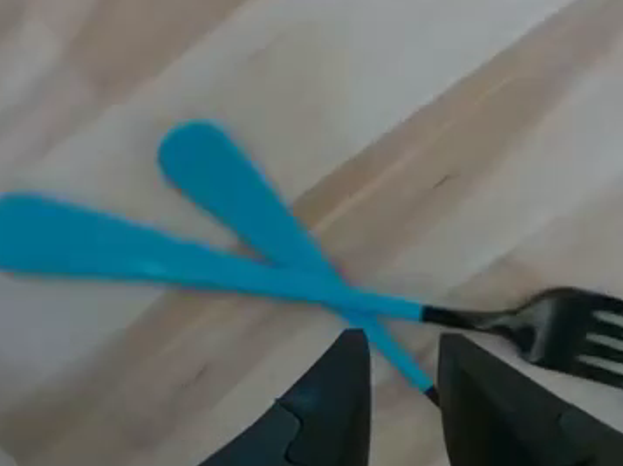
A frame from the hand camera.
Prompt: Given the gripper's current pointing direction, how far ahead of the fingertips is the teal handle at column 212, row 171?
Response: 1.7 inches

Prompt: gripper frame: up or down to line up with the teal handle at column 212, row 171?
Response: up

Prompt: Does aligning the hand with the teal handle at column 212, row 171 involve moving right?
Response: no

